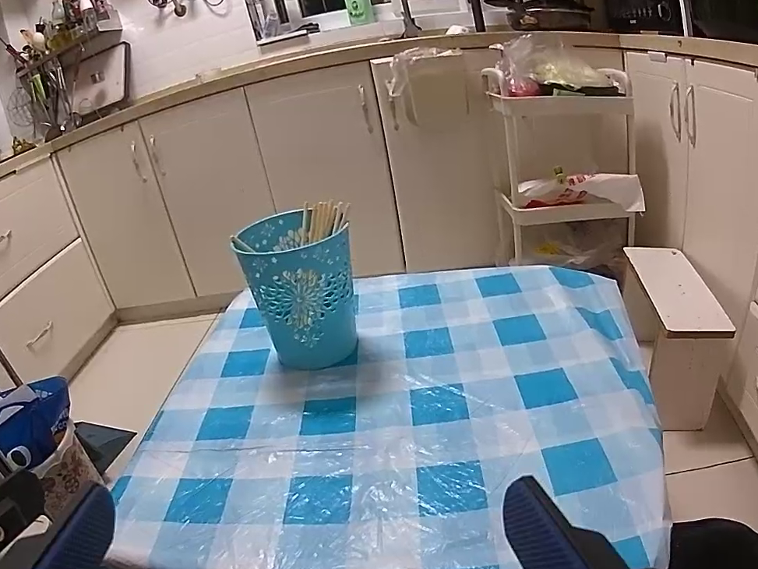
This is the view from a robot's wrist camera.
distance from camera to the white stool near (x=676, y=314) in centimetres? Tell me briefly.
Looks like 77 centimeters.

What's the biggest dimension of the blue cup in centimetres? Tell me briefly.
Looks like 19 centimeters.

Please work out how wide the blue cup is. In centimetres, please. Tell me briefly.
Somewhere near 12 centimeters.

